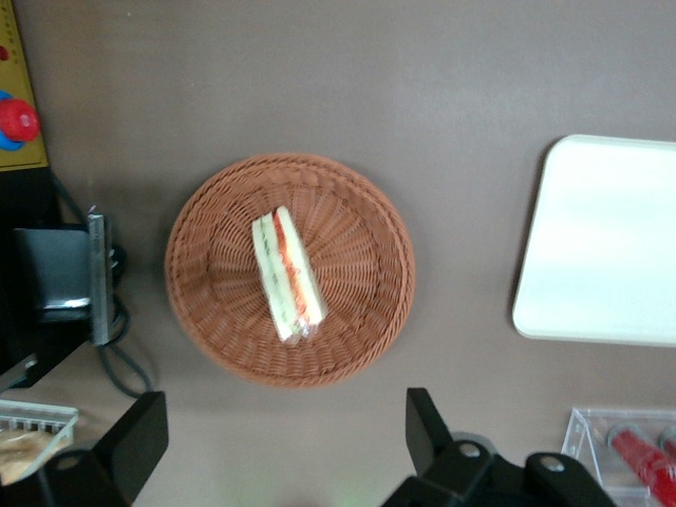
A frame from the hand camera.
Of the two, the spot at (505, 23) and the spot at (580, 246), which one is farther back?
spot at (580, 246)
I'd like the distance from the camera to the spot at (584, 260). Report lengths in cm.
53.4
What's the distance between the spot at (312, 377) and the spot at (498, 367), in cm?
26.6
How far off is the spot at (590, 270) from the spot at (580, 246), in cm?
3.9
